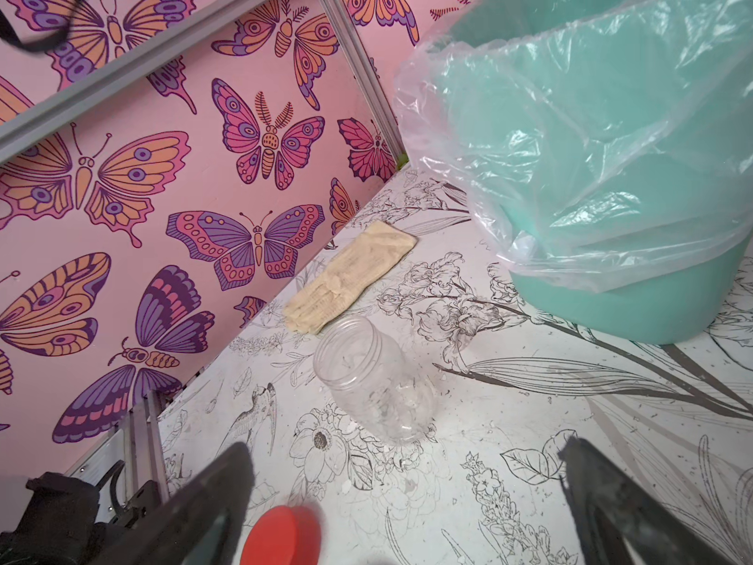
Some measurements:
Quick one, camera's view: which side of the lid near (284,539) is farther from the gripper, right or left?
=> left
Relative to the gripper, which way, right or left in the camera view, is the lid's sideways misalignment?
=> left
Which of the jar or the lid survives longer if the picture is cropped downward from its top?
=> the lid
